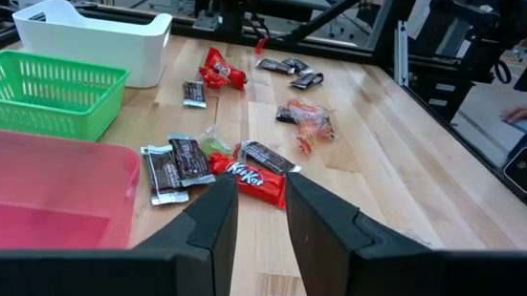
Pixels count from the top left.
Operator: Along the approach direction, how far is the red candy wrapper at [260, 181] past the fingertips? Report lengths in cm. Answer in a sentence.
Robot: The forward distance from the fingertips along the approach axis to the red candy wrapper at [260, 181] is 16.5 centimeters.
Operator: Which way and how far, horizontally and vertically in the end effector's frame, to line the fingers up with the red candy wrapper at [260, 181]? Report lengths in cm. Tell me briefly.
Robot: You'd move 1.4 centimeters right and 9.2 centimeters down.
